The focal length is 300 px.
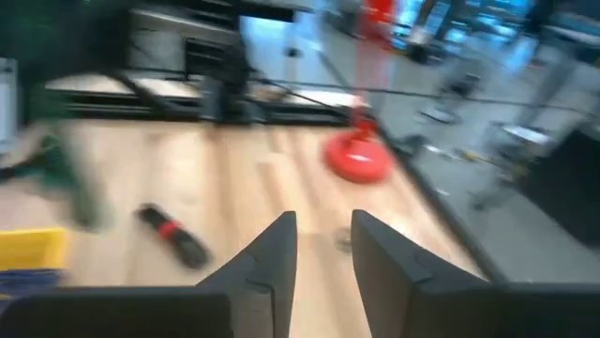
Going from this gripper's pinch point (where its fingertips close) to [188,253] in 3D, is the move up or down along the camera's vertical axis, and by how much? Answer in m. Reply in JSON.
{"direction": "down", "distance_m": 0.089}

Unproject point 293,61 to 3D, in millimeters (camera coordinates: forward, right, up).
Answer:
(1318, -15, 476)

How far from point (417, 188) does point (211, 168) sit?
0.417m

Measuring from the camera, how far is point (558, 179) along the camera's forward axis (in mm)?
2050

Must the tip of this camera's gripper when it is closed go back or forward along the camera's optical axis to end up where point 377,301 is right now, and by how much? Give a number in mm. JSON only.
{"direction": "back", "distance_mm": 29}

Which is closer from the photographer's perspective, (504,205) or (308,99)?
(308,99)

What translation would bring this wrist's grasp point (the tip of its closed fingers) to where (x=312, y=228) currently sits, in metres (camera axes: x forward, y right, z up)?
(0.381, 0.014, -0.074)

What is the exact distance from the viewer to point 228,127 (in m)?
0.658

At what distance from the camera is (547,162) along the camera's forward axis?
6.897 ft

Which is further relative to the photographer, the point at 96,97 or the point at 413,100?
the point at 413,100

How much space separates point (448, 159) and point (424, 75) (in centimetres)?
196.2

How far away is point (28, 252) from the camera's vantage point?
32.1cm

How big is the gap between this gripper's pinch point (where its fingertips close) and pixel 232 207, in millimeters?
398

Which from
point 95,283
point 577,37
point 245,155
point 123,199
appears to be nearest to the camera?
point 95,283

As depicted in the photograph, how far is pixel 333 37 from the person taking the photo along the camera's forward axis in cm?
448.5

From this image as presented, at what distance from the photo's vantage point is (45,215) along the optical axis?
0.409 meters

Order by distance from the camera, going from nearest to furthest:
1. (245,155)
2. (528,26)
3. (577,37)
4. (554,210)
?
(245,155) → (554,210) → (577,37) → (528,26)

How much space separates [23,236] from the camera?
12.18 inches

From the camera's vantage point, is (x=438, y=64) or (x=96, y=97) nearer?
(x=96, y=97)

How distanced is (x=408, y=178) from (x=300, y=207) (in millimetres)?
270

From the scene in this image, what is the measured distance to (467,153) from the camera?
2.603 meters

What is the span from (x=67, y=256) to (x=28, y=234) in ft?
0.245

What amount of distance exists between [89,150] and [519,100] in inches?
182.82

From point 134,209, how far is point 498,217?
2222mm

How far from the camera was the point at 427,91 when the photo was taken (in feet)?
11.664

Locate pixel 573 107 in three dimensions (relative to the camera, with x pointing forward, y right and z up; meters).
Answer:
(3.227, 2.968, 0.683)

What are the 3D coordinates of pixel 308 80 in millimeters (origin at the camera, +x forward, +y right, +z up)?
(3140, 119, 939)
